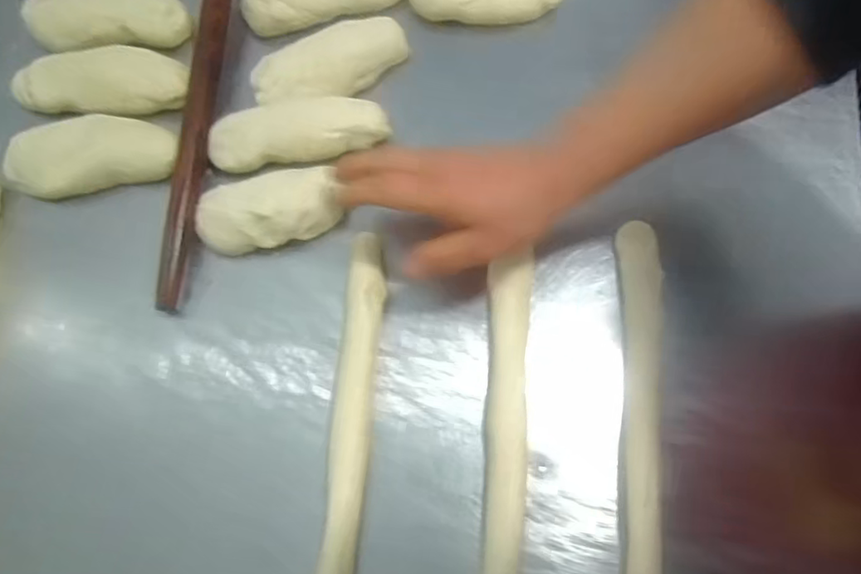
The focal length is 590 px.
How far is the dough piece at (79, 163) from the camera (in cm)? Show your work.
Opposite edges: (2, 171), (176, 139)
Actual size ≈ 14.3 cm
Size in pixels = sqrt((176 - 2)^2 + (171 - 139)^2) = 177 px
Depth = focal length * actual size / size in pixels = 590 * 14.3 / 177 = 47.7 cm
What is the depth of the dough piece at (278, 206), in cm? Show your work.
Opposite edges: (195, 228), (335, 196)
Actual size ≈ 11.2 cm
Size in pixels = sqrt((335 - 195)^2 + (228 - 196)^2) = 144 px
Depth = focal length * actual size / size in pixels = 590 * 11.2 / 144 = 45.9 cm
